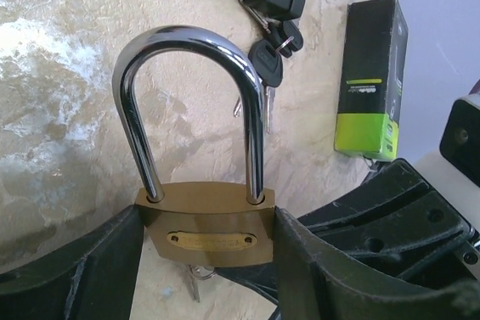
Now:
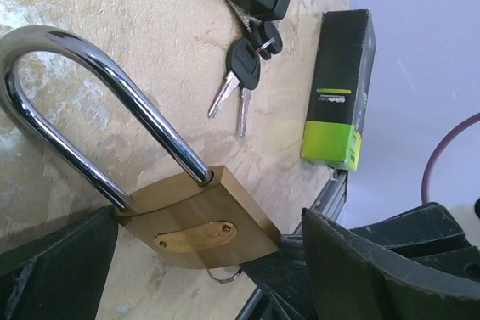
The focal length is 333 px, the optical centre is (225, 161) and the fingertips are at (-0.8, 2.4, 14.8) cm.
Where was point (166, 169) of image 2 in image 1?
[196, 165]
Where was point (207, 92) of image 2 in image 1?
[231, 93]
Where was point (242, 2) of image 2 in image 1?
[259, 6]
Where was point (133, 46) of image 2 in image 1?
[159, 57]
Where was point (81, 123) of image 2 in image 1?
[118, 128]
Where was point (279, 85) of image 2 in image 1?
[305, 80]
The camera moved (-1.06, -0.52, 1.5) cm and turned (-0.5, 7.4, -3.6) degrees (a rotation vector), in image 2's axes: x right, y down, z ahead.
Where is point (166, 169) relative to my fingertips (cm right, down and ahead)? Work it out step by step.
In image 1: (196, 165)
Lens distortion: small
Corrected for the turn = (196, 165) rotated by (0.5, -7.4, 3.6) degrees = (152, 159)
Disparity in x = 152 - 166 = -14 px
Pixels from centre = 152 - 225 = -73 px
Depth = (focal length * move right - pixels from centre * move ahead) / disparity = (333 * (-1.06) - (-73) * 1.5) / (-14) = (-352.98 - (-109.5)) / (-14) = -243.48 / (-14) = 17.4 cm
Right of the camera = (x - centre x) * depth / focal length = (166 - 225) * 17.4 / 333 = -3.1 cm
Down from the camera = (y - centre y) * depth / focal length = (169 - 161) * 17.4 / 333 = 0.4 cm
Offset = (right, down, depth) - fingertips = (-3.1, 0.4, 17.4) - (-0.8, 2.4, 14.8) = (-2.3, -2.0, 2.6) cm
Between the fingers? no
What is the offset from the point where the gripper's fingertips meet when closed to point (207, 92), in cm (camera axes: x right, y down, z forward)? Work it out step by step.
In image 1: (231, 93)
Lens distortion: small
Corrected for the turn = (231, 93) rotated by (0.5, -7.4, 3.6) degrees = (192, 89)
Disparity in x = 192 - 207 = -15 px
Pixels from centre = 192 - 225 = -33 px
Depth = (focal length * move right - pixels from centre * move ahead) / disparity = (333 * (-1.06) - (-33) * 1.5) / (-15) = (-352.98 - (-49.5)) / (-15) = -303.48 / (-15) = 20.2 cm
Right of the camera = (x - centre x) * depth / focal length = (207 - 225) * 20.2 / 333 = -1.1 cm
Down from the camera = (y - centre y) * depth / focal length = (92 - 161) * 20.2 / 333 = -4.2 cm
Offset = (right, down, depth) - fingertips = (-1.1, -4.2, 20.2) - (-0.8, 2.4, 14.8) = (-0.3, -6.6, 5.4) cm
Between the fingers? no
